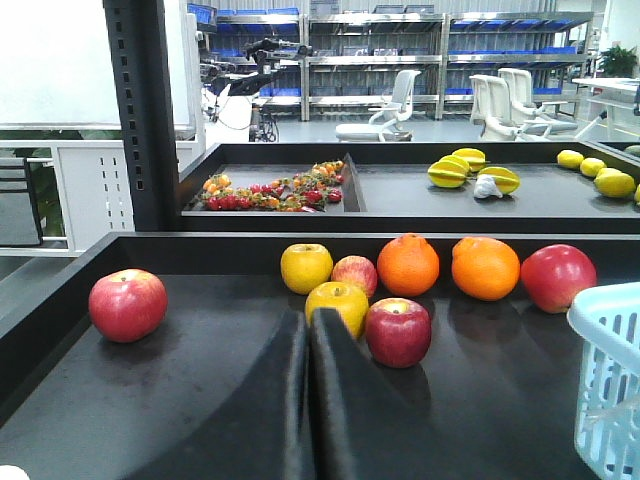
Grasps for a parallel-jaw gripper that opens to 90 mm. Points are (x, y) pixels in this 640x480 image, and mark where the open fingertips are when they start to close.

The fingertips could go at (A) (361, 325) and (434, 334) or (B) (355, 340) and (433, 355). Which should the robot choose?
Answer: A

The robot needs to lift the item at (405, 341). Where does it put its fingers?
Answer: [[359, 328], [435, 337]]

